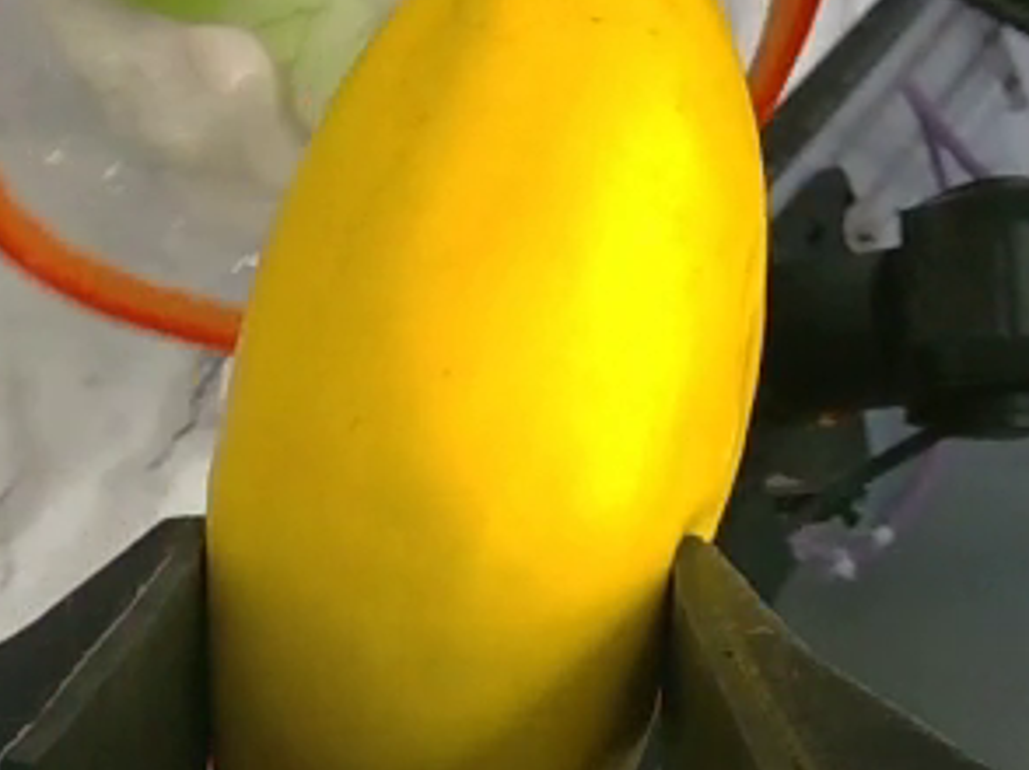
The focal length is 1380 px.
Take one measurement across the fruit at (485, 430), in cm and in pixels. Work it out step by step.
True size ≈ 5.1 cm
Edges: (233, 361), (725, 496)
Size in the image = √((725 - 233)² + (496 - 361)²) = 510 px
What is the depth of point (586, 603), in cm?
12.4
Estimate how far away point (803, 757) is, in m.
0.09
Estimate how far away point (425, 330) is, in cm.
12.4
